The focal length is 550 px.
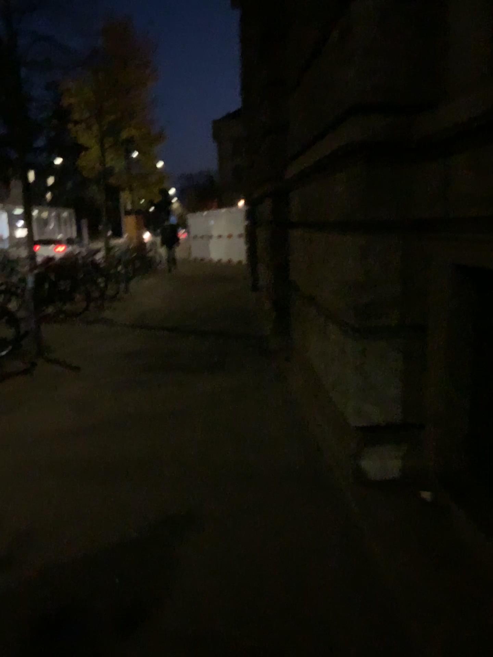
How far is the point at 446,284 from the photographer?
2496mm

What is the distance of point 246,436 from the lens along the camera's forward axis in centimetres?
353

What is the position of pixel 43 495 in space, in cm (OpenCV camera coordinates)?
(-106, 92, 290)

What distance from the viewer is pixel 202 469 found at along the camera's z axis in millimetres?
3082

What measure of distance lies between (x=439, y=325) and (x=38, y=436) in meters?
2.70

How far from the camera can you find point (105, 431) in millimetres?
3756

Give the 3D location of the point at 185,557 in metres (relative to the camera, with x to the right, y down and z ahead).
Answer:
(-0.25, 0.98, 2.28)

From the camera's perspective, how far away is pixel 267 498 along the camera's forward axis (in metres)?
2.72

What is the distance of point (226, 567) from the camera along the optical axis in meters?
2.20

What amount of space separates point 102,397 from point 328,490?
2392mm

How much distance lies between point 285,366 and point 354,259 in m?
2.34

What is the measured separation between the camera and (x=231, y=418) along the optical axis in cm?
387

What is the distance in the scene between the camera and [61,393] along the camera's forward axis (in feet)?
15.5

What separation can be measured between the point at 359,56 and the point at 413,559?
2141 mm

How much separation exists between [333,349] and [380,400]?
41cm

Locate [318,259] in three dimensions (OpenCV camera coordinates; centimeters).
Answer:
(42, -36, 318)

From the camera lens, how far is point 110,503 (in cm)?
276
